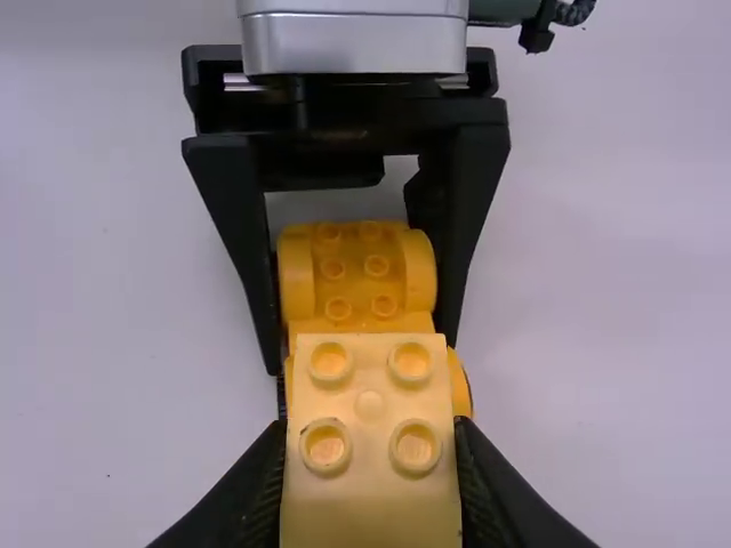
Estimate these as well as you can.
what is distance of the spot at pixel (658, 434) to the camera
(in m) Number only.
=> 0.168
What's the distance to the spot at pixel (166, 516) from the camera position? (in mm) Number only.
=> 138
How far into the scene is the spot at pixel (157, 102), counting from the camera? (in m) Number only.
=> 0.237
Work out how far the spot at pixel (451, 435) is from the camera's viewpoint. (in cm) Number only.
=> 8.6
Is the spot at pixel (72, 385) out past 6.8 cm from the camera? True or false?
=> True
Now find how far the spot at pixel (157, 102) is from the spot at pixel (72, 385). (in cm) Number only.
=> 15.5
